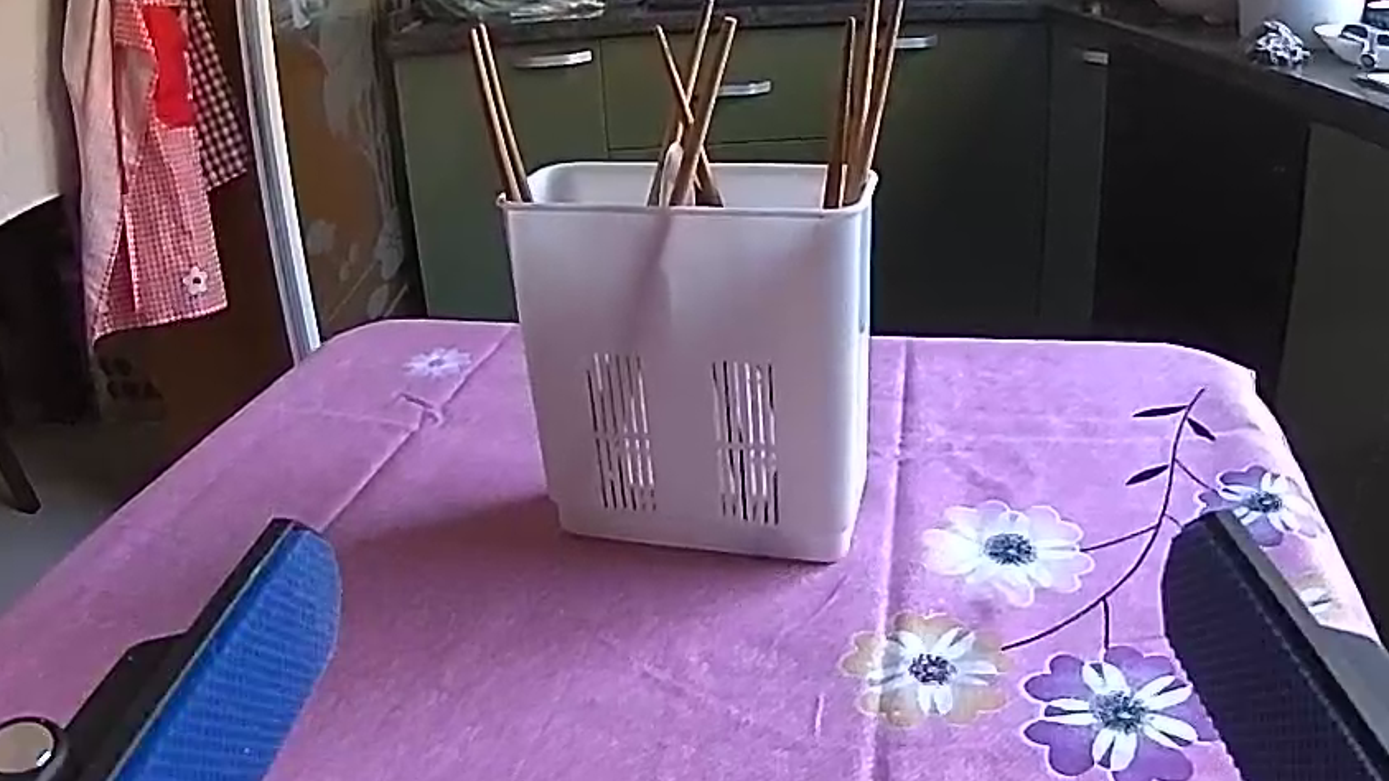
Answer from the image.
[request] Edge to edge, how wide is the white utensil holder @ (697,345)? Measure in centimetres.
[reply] Just about 14.1cm.
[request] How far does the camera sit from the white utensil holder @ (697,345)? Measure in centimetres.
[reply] That's 39.6cm.
